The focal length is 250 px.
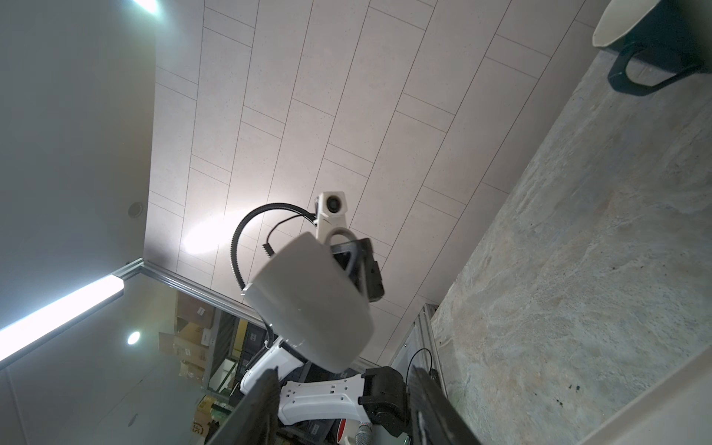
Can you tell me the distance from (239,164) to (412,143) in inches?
18.86

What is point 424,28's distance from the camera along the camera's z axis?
52.5 cm

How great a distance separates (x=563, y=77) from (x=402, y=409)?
2.254 ft

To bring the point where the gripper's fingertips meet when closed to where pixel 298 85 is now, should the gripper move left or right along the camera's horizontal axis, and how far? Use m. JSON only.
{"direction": "left", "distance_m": 0.109}

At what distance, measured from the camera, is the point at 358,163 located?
64.7 centimetres

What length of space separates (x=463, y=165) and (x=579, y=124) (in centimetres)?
21.1

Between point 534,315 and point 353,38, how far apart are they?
0.611 metres

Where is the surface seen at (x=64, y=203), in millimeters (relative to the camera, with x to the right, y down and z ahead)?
(-1785, -226, 1597)

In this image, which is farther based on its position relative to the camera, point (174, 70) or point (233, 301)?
point (233, 301)

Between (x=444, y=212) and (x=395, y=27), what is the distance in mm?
406

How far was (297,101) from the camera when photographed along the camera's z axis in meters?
0.625

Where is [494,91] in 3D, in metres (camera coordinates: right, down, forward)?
(0.328, -0.302, 0.539)

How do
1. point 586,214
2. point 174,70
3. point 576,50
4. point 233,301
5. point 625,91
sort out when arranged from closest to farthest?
point 625,91, point 586,214, point 576,50, point 174,70, point 233,301

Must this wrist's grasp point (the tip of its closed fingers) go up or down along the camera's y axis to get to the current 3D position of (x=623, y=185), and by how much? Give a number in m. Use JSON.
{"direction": "up", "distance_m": 0.114}

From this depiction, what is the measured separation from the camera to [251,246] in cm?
79.1

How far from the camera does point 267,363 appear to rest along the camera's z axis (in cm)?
45.2

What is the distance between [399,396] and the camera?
0.449 metres

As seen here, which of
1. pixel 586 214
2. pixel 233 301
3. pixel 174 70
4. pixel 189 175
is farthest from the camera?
pixel 233 301

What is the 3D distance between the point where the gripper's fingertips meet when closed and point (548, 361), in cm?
35.2

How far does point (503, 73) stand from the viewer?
526mm

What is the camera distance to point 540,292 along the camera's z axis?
36.5cm

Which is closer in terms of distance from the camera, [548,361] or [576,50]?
[548,361]

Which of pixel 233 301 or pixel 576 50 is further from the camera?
pixel 233 301

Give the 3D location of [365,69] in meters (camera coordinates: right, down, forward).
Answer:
(0.051, -0.366, 0.572)

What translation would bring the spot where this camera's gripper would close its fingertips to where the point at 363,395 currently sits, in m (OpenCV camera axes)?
(0.038, 0.208, 0.351)

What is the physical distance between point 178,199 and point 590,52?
1066mm

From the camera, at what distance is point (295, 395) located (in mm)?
496
